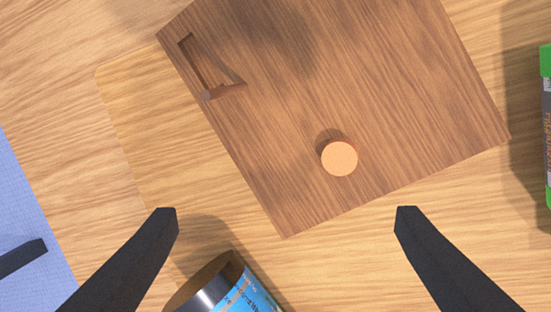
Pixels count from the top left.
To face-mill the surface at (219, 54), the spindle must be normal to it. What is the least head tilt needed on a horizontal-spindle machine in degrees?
90 degrees
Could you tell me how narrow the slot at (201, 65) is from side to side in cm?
1.5 cm
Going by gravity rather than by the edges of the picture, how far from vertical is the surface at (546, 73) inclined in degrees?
4 degrees
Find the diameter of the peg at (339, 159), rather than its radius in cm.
2.3 cm
